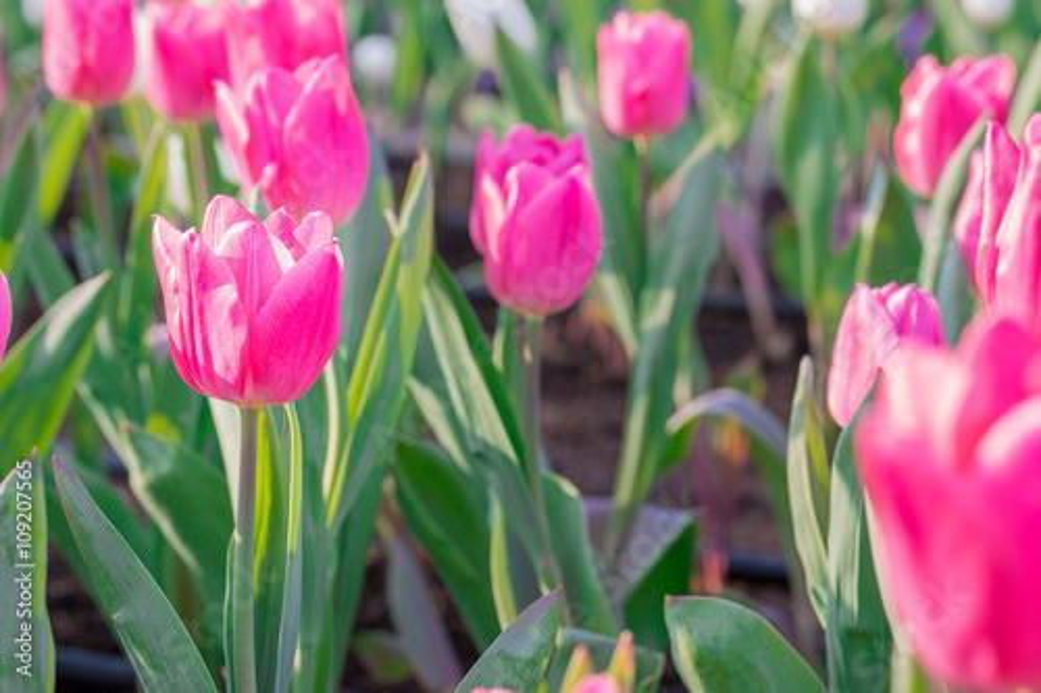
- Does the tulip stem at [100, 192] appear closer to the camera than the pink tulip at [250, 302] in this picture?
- No.
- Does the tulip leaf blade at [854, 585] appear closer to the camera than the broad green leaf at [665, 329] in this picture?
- Yes.
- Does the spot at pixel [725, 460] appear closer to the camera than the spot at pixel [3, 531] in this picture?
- No.
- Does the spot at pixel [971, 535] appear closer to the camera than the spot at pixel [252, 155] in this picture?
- Yes.
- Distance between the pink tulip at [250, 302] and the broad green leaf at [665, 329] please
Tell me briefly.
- About 288mm, straight-line.
